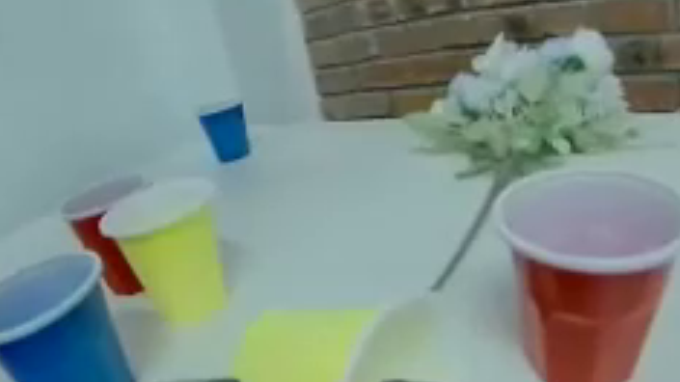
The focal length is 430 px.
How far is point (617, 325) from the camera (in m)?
0.128
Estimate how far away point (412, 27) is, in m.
0.743
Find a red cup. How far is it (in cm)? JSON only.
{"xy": [597, 273], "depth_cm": 12.3}
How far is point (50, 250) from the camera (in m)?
0.433
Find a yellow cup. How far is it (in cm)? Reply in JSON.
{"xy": [180, 250], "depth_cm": 24.3}
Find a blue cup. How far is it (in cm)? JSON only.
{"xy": [53, 337], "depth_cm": 16.4}
